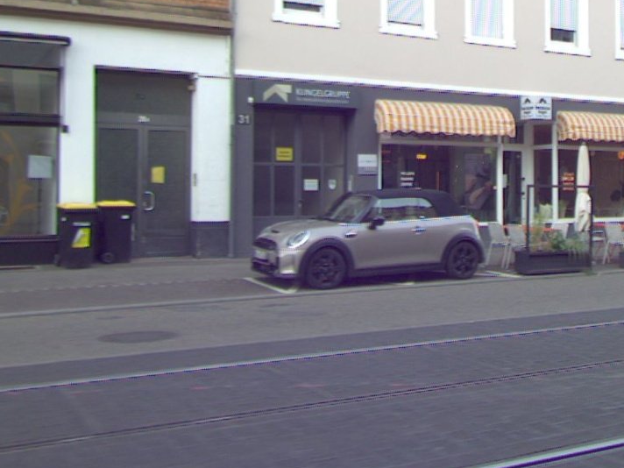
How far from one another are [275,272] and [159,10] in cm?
531

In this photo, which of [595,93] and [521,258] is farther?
[595,93]

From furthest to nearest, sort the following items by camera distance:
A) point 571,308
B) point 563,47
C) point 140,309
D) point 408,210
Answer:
point 563,47
point 408,210
point 140,309
point 571,308

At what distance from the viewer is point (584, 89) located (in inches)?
808

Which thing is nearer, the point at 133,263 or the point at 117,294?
the point at 117,294

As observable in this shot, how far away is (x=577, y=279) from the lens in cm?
1247

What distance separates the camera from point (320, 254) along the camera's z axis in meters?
13.1

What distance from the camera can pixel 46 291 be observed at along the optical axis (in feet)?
39.5

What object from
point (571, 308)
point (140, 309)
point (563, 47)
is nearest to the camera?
point (571, 308)

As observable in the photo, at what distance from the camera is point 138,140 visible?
1635 centimetres

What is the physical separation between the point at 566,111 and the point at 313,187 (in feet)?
20.4

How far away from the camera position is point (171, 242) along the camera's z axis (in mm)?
16802

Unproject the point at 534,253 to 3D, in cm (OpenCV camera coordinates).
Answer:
(388, 34, 1483)

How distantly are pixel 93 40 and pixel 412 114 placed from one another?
6.47 metres

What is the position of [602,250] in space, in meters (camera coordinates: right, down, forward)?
(5.79, 0.33, 16.82)

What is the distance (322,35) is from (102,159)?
4.94 meters

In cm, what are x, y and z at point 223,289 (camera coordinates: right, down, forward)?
(-118, 72, 1219)

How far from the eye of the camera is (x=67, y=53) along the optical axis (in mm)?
15392

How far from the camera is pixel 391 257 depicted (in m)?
13.7

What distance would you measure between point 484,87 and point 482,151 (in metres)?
1.41

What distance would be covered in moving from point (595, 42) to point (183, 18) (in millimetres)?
10520

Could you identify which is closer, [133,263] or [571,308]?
[571,308]

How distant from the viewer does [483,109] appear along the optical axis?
18.8m
